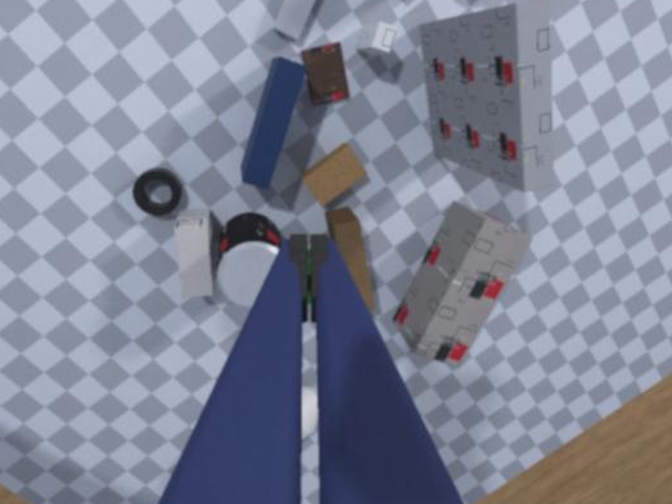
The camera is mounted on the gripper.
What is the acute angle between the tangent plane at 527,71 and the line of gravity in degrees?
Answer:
90°
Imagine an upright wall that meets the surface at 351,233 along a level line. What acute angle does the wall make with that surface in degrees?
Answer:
90°
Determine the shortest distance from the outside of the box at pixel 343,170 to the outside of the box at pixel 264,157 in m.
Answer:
0.042 m
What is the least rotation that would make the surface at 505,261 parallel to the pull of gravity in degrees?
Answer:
90°
